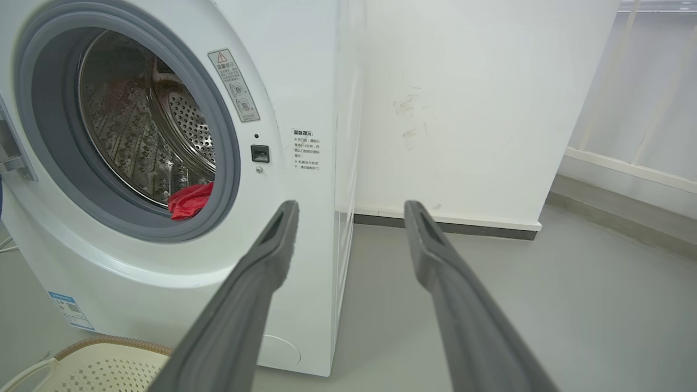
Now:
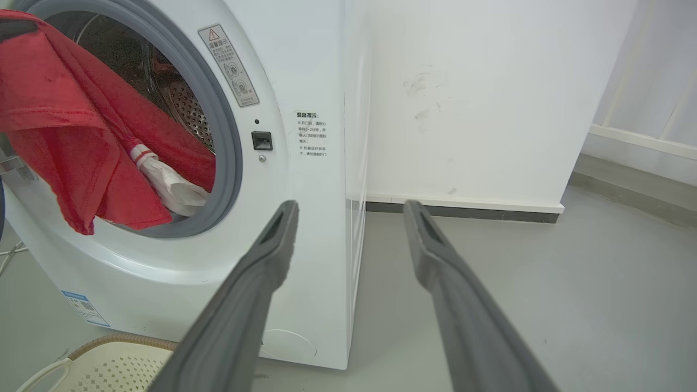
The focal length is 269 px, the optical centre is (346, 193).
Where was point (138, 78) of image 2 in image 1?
[138, 86]
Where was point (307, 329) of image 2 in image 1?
[293, 335]
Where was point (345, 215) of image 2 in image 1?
[333, 227]
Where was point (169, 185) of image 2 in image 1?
moved
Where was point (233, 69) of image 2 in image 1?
[237, 89]
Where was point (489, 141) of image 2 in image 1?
[472, 160]
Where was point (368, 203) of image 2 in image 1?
[356, 216]
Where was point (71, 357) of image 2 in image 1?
[57, 357]
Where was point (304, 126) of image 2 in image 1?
[299, 142]
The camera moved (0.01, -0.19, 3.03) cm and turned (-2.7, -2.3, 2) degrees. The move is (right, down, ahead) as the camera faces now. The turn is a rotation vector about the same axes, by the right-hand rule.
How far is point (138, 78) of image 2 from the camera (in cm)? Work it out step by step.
Same point in image 1: (138, 86)
Lens distortion: small
Without the rotation = (138, 86) rotated by (2.7, 2.3, -2) degrees = (147, 82)
Disparity in x = 147 − 138 = 9 px, too small to triangulate
Depth by eye ≈ 65.4 cm
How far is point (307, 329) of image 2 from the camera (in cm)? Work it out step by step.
Same point in image 1: (293, 335)
Lens distortion: small
Without the rotation = (293, 335) rotated by (2.7, 2.3, -2) degrees = (310, 320)
Disparity in y = 320 − 329 = -9 px, too small to triangulate
Depth by eye ≈ 46.3 cm
